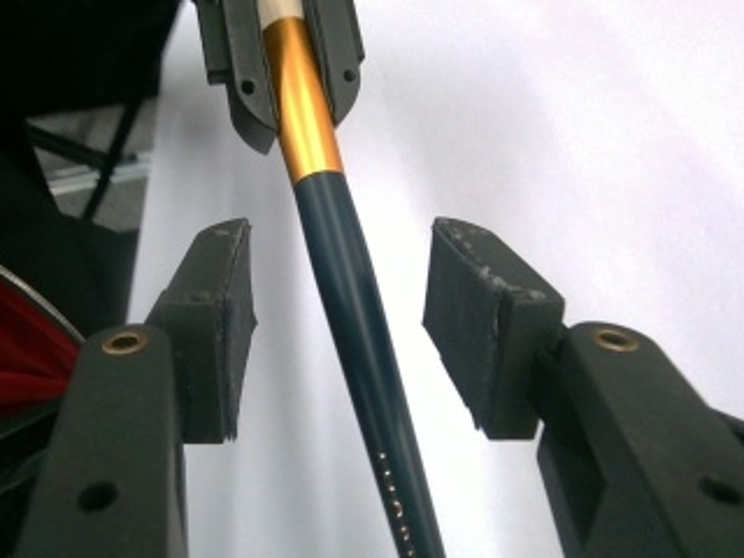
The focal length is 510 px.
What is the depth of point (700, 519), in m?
0.046
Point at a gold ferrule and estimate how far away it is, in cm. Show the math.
Pixel: (308, 142)
Edges: (277, 103), (322, 92)
Apparent span = √((322 - 277)² + (103 - 92)²) = 46 px
Real span ≈ 1.0 cm
Depth = focal length · real span / apparent span = 510 · 1.0 / 46 = 11.1 cm
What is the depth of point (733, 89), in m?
0.260
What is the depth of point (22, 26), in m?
0.297
